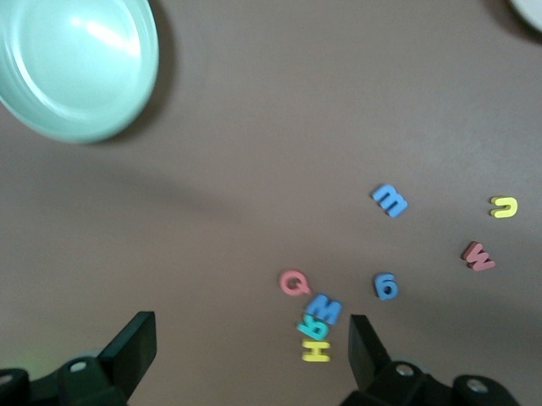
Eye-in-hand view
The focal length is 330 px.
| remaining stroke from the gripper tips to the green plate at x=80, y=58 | 22 centimeters. |
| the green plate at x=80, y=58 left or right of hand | Left. |
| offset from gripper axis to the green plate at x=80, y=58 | 21 centimeters to the left, 21 centimeters up. |
